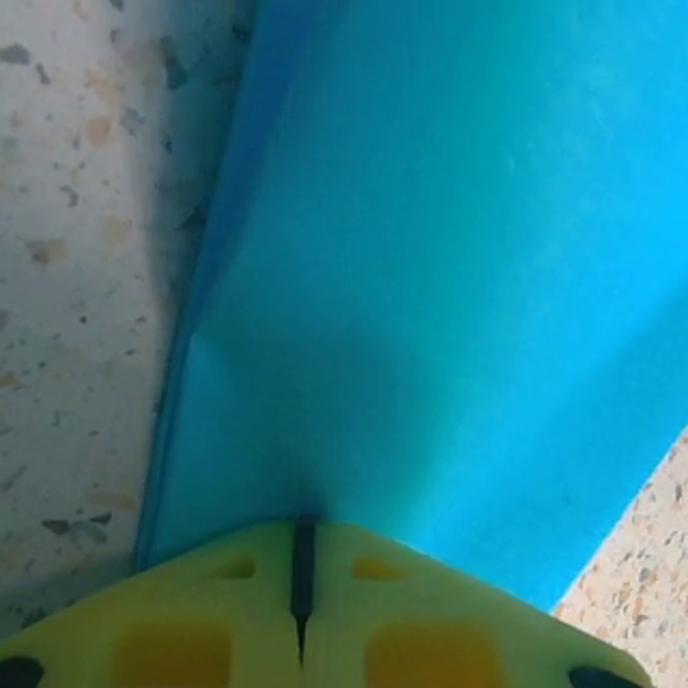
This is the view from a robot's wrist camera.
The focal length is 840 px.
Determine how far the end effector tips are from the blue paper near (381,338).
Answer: 1.2 inches
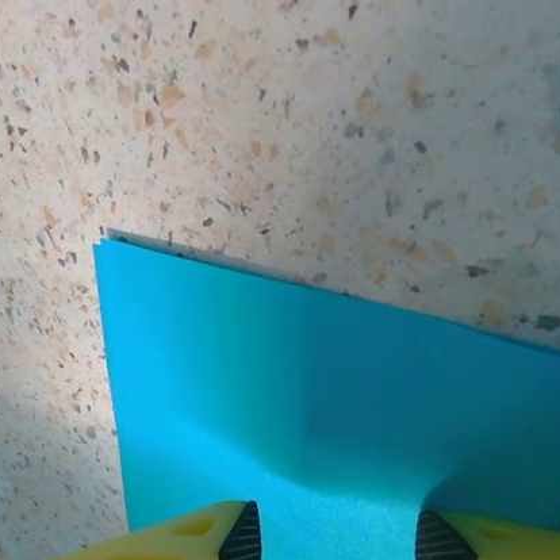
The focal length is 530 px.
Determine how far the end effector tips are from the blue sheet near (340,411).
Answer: 0.8 inches
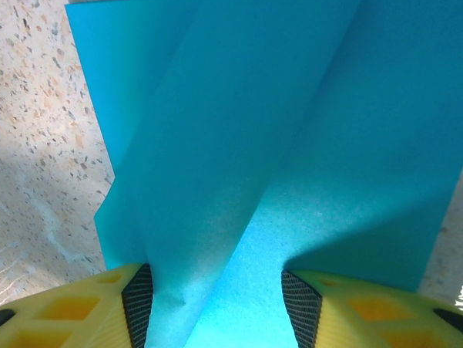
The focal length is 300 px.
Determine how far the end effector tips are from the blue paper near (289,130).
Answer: 2.1 inches
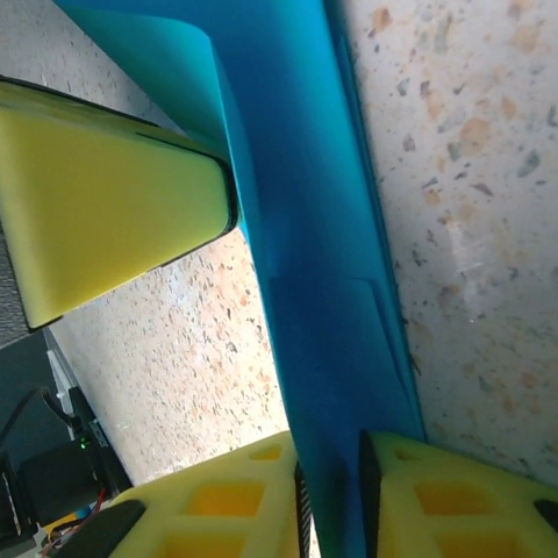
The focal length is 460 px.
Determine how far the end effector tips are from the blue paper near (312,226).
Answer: 1.8 inches
